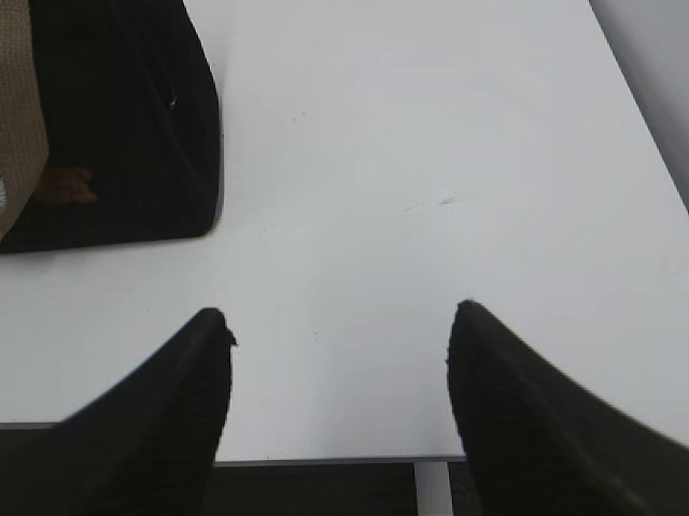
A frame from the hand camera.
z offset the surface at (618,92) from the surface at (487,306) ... 4 inches.
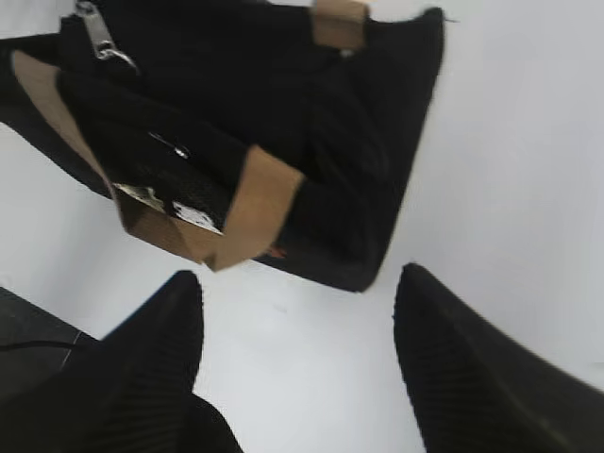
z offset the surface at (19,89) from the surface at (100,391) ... 7 inches.
